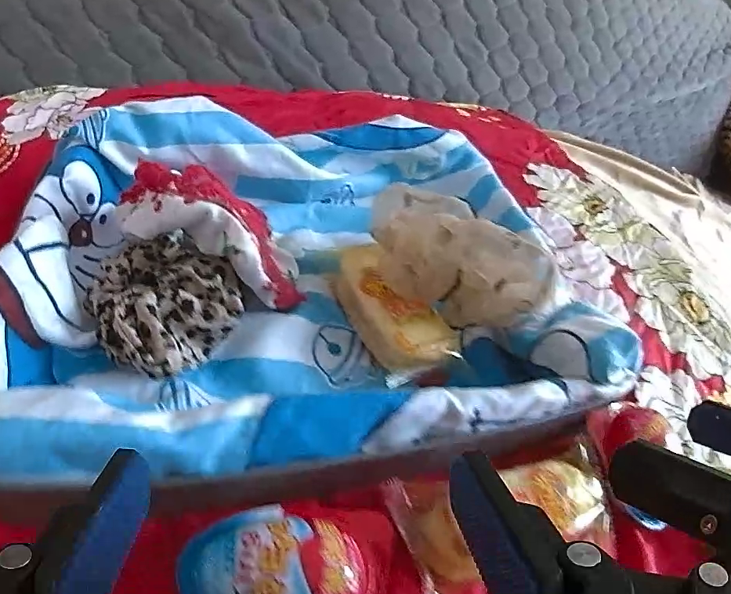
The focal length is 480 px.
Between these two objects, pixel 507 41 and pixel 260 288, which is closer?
pixel 260 288

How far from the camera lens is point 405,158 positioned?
1.102 feet

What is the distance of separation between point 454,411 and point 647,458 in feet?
0.266

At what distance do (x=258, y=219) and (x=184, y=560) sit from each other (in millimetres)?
142

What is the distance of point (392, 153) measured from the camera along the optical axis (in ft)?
1.077

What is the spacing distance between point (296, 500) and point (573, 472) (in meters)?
0.125

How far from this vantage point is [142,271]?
7.97 inches

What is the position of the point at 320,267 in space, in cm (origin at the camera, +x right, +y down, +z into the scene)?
(-2.6, -1.7, 27.7)

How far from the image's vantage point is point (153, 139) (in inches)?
10.15

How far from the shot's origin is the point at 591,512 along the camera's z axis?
0.184 metres

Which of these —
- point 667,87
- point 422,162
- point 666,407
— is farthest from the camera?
point 667,87

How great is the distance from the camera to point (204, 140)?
0.268 meters

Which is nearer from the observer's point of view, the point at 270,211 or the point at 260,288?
the point at 260,288

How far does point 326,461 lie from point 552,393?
102 millimetres

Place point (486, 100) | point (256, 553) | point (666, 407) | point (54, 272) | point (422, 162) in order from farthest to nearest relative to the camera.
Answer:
1. point (486, 100)
2. point (422, 162)
3. point (666, 407)
4. point (54, 272)
5. point (256, 553)

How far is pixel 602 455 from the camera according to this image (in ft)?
0.695

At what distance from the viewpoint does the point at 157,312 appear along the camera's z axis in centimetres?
17.8

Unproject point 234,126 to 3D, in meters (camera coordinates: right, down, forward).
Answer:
(-0.077, -0.105, 0.276)

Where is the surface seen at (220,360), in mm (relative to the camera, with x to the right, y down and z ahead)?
(-65, 28, 210)

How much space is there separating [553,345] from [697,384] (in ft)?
0.592

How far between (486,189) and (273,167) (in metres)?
0.148

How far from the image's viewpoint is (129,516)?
0.294 feet

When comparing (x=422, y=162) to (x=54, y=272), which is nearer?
(x=54, y=272)
